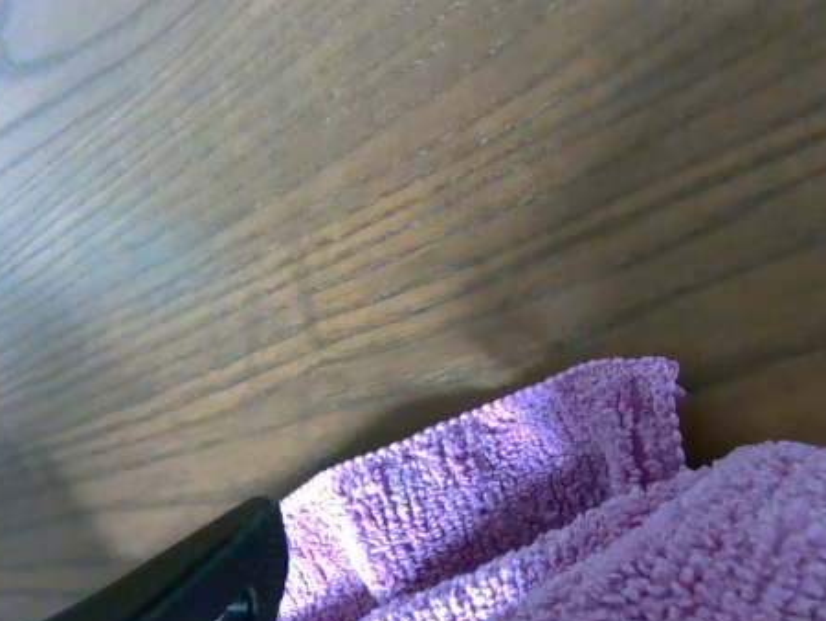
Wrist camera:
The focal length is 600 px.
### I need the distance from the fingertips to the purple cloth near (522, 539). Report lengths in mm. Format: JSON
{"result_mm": 32}

